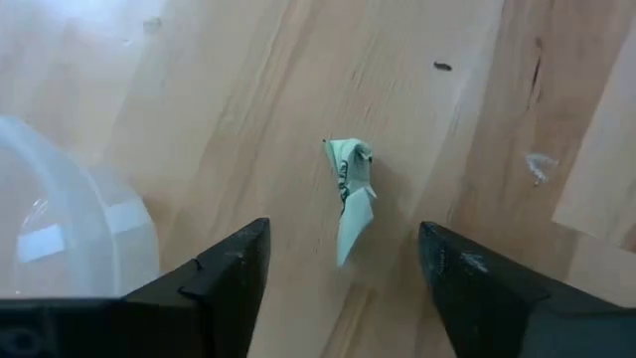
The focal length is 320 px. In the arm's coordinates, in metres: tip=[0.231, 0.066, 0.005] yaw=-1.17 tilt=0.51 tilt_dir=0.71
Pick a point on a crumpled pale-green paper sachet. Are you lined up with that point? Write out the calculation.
Crumpled pale-green paper sachet: at (353, 194)
Going straight down, the gripper lands at: (351, 237)
Gap right in the picture ≈ 0.001 m
Gap up in the picture ≈ 0.016 m
Picture right, in the arm's axes = (cos(yaw), sin(yaw)) = (cos(-1.17), sin(-1.17)) = (0.390, -0.921)
Picture up, in the arm's axes = (-sin(yaw), cos(yaw)) = (0.921, 0.390)
Move = gap right * picture right + gap up * picture up = 0.001 * (0.390, -0.921) + 0.016 * (0.921, 0.390) = (0.015, 0.005) m
Goal = tip + move = (0.231, 0.066) + (0.015, 0.005) = (0.246, 0.071) m
Distance to move = sqrt(0.015^2 + 0.005^2) = 0.016 m
Lined up (within 0.02 m)? 0.016 < 0.02, so yes
